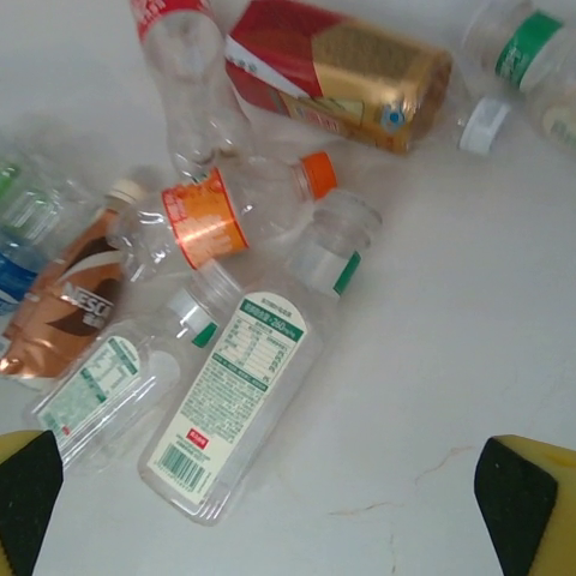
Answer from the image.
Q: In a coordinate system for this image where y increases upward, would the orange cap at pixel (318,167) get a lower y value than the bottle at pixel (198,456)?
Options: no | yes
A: no
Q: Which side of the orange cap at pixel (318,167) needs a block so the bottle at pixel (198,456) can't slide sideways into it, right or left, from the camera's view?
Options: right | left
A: left
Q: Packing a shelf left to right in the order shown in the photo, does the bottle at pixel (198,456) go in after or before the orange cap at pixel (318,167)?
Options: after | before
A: before
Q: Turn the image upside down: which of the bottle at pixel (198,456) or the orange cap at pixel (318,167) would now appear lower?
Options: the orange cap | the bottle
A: the orange cap
